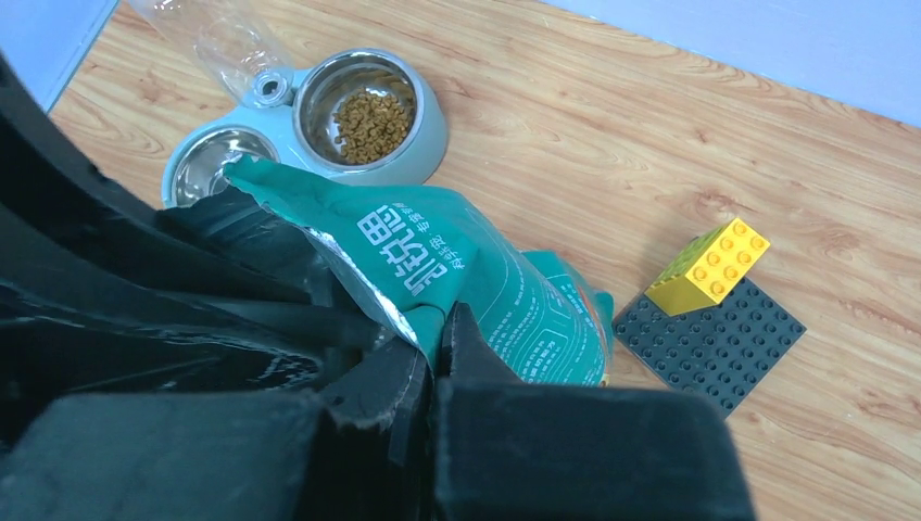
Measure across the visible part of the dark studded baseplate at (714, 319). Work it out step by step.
Real size ≈ 12.6 cm
Opposite edges: (663, 378), (749, 281)
Size in the image = √((749 − 663)² + (378 − 281)²) = 130 px
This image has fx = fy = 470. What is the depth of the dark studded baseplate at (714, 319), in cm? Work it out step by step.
Distance from the camera = focal length × real size ÷ size in the image = 470 × 12.6 ÷ 130 = 45.6 cm
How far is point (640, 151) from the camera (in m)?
0.48
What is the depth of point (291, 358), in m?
0.15
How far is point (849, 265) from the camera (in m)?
0.45
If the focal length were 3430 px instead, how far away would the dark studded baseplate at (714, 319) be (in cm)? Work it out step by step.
Distance from the camera = focal length × real size ÷ size in the image = 3430 × 12.6 ÷ 130 = 332.4 cm
